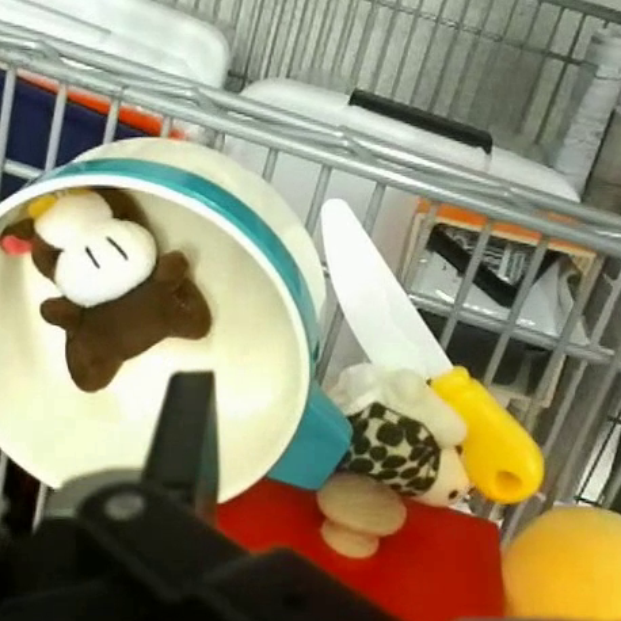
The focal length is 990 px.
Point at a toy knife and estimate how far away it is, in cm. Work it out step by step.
Pixel: (505, 458)
Edges: (321, 235), (528, 497)
Span in the image = sqrt((528 - 321)**2 + (497 - 235)**2) = 334 px
Physical span ~ 12.4 cm
Distance from the camera = focal length * physical span / span in the image = 990 * 12.4 / 334 = 36.8 cm
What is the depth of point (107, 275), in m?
0.34
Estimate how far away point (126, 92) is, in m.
0.35
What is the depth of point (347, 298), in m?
0.37
